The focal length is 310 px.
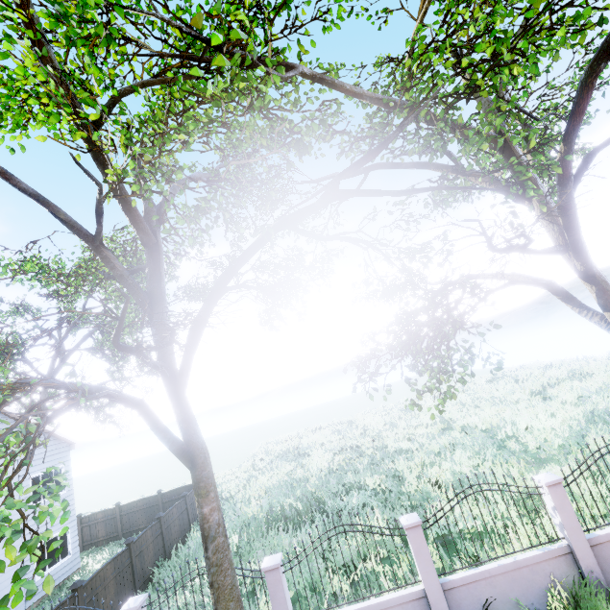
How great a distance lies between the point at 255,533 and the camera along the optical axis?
13.0m

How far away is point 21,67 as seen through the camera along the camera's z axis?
369cm

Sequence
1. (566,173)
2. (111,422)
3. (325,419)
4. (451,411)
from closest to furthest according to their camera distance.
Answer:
(566,173) → (451,411) → (111,422) → (325,419)

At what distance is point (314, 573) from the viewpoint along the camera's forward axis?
9.68m

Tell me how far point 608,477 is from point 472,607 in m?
7.46

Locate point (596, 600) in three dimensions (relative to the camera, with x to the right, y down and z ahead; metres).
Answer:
(5.87, 5.97, 6.22)

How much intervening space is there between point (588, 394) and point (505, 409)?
4.82m

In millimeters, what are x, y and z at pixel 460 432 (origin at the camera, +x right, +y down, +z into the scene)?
(10652, 8751, 21055)

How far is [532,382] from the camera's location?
27535mm

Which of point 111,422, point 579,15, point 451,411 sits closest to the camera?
point 579,15

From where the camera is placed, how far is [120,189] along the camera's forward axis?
6547 millimetres

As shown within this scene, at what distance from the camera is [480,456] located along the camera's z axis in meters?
14.7

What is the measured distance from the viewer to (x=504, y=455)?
1401 centimetres

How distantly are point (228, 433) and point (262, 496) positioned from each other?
57.9 m

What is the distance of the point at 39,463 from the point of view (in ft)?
50.2

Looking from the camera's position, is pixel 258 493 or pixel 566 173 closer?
pixel 566 173

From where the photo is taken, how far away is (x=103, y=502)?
3365cm

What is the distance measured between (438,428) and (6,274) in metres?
26.0

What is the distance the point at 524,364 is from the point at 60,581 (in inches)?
1878

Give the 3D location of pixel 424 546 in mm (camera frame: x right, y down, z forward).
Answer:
(2631, 5325, 6794)

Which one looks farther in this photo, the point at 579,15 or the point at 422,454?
the point at 422,454

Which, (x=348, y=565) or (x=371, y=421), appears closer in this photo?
(x=348, y=565)

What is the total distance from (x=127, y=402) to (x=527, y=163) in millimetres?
9295
